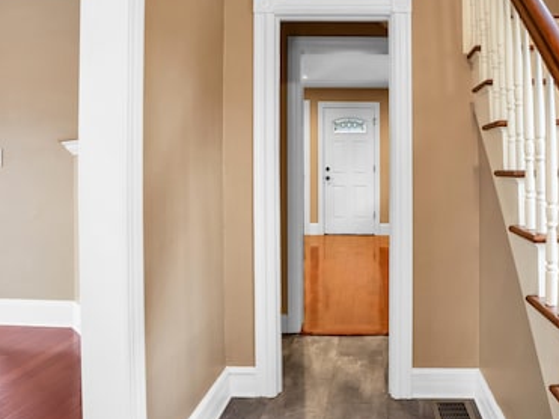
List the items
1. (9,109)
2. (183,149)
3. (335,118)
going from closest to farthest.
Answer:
(183,149)
(9,109)
(335,118)

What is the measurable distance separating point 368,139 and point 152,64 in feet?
26.4

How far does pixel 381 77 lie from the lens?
7.94 meters

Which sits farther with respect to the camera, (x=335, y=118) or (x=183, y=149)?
(x=335, y=118)

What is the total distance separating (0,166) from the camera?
3934 millimetres

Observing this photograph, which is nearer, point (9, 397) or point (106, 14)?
point (106, 14)

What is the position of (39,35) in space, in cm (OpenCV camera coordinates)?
(-176, -128, 385)

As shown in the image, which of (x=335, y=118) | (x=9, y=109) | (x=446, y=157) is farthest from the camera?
(x=335, y=118)

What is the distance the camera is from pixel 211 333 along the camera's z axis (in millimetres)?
2529

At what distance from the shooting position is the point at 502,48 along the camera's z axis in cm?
207

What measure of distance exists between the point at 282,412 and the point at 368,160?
7437mm

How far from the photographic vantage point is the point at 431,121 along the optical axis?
2.69 m

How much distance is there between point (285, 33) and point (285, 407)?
2423mm

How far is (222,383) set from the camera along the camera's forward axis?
8.64ft

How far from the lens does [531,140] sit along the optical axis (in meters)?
1.69

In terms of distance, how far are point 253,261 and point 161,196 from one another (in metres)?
0.95

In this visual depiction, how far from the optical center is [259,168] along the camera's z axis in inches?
107

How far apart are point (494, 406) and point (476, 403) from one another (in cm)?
31

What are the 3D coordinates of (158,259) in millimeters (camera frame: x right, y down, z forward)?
(-431, 181, 1877)

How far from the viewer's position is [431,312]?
8.96 feet

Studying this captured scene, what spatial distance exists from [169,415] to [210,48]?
1.62 metres

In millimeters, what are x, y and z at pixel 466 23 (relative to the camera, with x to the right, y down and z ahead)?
(951, -947, 2644)

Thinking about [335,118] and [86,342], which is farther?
[335,118]
